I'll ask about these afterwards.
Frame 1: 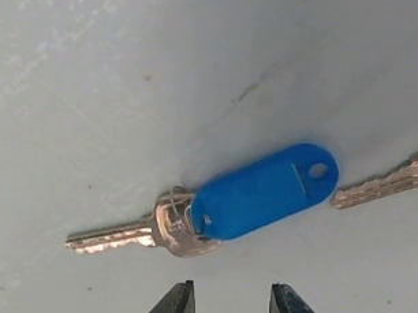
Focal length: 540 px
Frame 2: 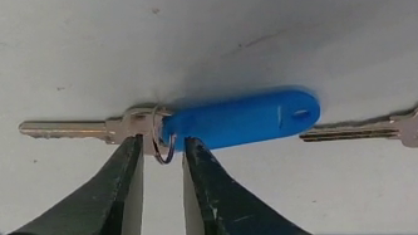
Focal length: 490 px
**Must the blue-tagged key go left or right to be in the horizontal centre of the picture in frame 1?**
left

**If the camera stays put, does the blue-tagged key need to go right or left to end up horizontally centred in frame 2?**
left

